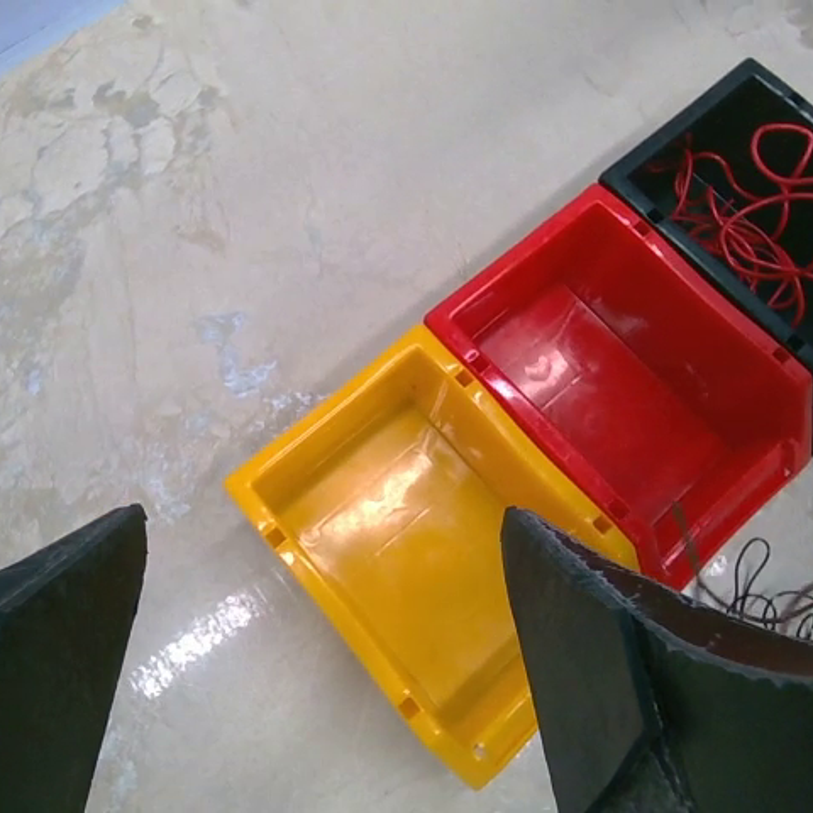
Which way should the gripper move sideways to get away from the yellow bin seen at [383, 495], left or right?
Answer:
Left.
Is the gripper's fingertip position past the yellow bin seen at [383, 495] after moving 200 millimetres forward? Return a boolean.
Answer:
True
